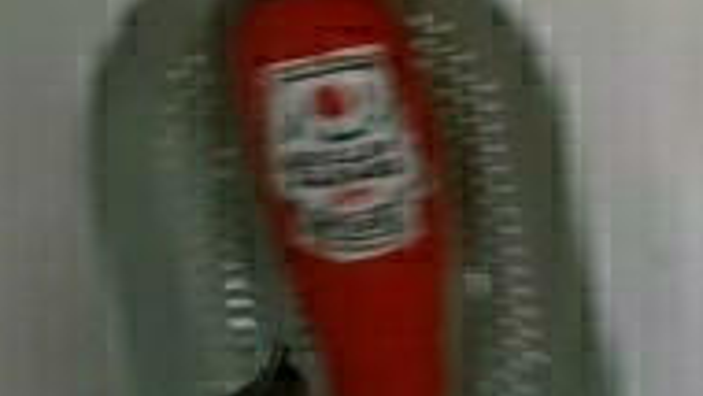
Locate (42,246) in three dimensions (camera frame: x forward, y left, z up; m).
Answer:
(0.445, 0.121, -0.019)

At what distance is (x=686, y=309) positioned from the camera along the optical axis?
432 mm

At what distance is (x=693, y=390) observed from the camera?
1.416 ft

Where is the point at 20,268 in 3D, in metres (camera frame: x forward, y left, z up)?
(0.445, 0.129, -0.027)

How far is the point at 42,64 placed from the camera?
0.443 meters

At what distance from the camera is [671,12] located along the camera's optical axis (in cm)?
43.1

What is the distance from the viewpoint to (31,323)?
443 mm

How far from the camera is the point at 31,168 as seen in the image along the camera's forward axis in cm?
44.6

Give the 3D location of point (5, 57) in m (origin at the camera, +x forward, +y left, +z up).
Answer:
(0.443, 0.134, 0.055)

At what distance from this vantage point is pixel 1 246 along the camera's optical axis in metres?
0.445

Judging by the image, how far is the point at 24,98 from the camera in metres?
0.444

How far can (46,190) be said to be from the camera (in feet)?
1.464
